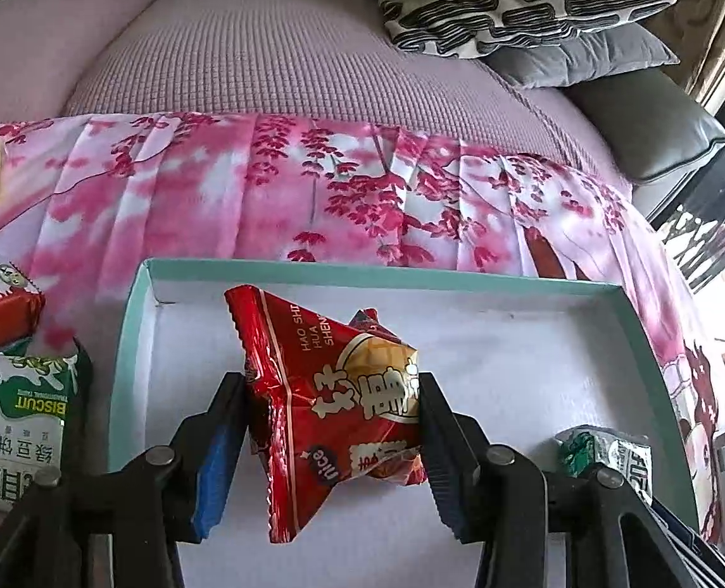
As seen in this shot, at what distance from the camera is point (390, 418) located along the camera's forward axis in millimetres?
105

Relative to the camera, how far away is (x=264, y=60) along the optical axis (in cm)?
31.8

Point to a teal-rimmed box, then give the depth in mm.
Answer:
(391, 279), 180 mm

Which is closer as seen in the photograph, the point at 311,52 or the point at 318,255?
the point at 318,255

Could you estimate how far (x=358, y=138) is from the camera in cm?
28.0

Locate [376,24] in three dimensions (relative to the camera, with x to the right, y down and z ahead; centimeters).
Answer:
(2.7, -35.1, 42.2)

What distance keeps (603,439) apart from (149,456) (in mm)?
194

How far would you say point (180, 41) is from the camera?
31.3 centimetres

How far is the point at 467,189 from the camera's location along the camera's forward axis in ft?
0.937

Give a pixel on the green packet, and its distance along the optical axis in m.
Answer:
[606,456], 0.152 m

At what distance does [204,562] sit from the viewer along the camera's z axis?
0.109 metres

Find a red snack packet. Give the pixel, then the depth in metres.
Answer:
(334,405), 0.105 metres

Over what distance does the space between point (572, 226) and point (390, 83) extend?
22.2cm

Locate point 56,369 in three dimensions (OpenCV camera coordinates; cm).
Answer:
(-11.1, 2.9, 10.8)

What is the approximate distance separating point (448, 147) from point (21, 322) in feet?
1.082

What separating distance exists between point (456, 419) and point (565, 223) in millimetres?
284

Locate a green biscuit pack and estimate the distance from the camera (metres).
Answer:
[24,418], 0.095 metres

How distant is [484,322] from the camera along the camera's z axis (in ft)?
0.694

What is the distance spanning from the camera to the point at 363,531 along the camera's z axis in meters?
0.134

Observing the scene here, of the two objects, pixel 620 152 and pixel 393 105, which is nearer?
pixel 393 105

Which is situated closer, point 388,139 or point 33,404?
point 33,404
